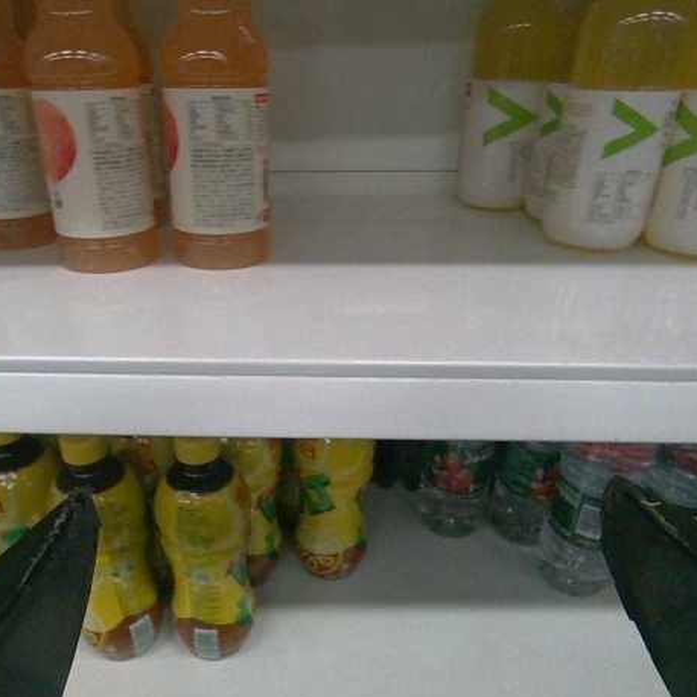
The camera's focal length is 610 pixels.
Measure how far the yellow tea bottles at x=200, y=533 sits above or below the gripper's centerline in the wrist view.
Answer: Should be 22.2 cm down.
Relative to where the hand is now, is the yellow tea bottles at x=200, y=533 left or right?
Answer: Looks like left.
Question for the scene: gripper goes 30 cm ahead in its facing direction — is the yellow tea bottles at x=200, y=533 still beyond it? Return a boolean.
Answer: False
